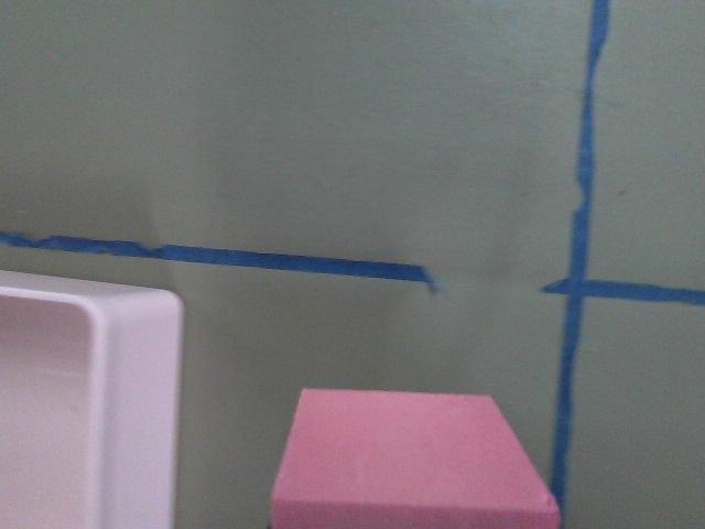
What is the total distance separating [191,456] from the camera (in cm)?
33.7

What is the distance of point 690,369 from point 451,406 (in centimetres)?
22.0

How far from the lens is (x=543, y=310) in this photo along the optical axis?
0.305m

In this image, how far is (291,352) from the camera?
325mm

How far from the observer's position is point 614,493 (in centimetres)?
30.6

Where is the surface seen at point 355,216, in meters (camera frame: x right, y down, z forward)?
(0.001, -0.029, 0.316)

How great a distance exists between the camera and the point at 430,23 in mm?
304

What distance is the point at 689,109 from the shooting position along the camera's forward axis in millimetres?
290

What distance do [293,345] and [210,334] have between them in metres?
0.055

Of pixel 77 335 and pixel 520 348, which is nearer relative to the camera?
pixel 520 348

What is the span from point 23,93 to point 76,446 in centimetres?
24.0

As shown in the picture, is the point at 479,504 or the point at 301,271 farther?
the point at 301,271

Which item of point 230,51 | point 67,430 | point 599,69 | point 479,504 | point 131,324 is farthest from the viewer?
point 67,430

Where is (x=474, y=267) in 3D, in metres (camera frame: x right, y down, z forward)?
(0.073, 0.003, 0.309)

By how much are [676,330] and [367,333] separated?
0.182m

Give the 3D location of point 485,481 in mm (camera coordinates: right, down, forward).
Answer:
(32, 53, 124)

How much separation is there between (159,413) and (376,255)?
0.530 feet

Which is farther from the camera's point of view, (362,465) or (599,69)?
(599,69)

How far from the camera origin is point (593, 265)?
30.1 centimetres

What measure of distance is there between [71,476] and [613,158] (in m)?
0.403

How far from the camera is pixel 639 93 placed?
29.2 cm

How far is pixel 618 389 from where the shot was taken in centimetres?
30.3

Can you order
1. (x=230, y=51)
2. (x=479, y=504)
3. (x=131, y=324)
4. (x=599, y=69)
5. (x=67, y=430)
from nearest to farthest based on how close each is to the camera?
1. (x=479, y=504)
2. (x=131, y=324)
3. (x=599, y=69)
4. (x=230, y=51)
5. (x=67, y=430)
